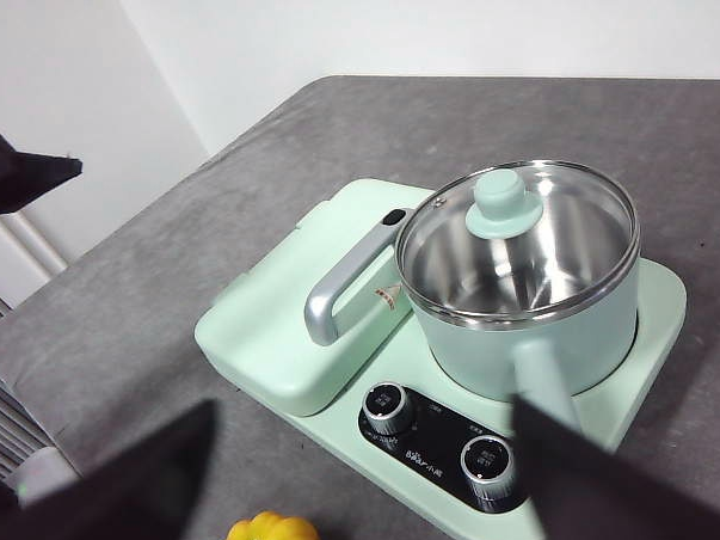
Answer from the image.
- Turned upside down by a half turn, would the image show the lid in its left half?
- Yes
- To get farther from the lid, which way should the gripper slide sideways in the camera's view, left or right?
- Left
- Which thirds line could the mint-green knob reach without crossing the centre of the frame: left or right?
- Right
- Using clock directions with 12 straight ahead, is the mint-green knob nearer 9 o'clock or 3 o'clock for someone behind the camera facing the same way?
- 3 o'clock
